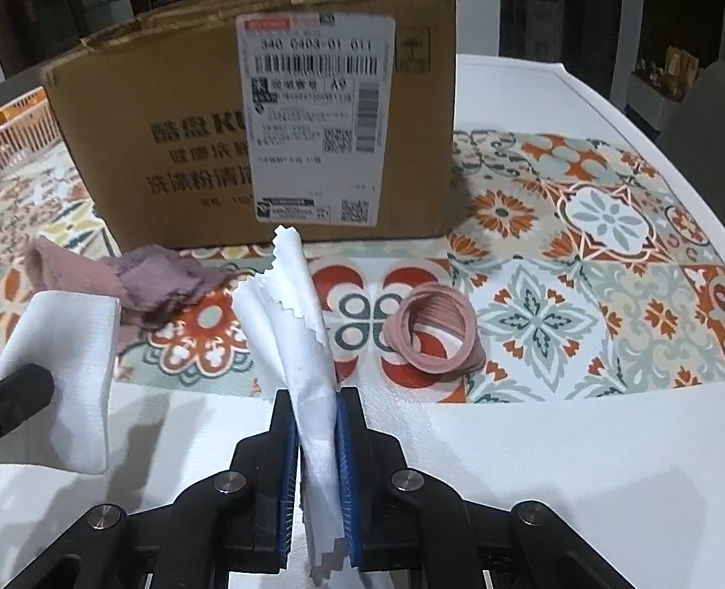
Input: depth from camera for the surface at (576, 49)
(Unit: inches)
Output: About 99.9 inches
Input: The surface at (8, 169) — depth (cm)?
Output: About 42.5 centimetres
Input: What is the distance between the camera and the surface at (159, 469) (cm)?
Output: About 16.2 centimetres
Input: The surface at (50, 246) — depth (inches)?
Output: About 7.3 inches
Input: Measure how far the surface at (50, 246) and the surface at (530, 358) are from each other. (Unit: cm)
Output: About 26.9 centimetres
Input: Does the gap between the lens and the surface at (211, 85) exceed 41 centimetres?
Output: No
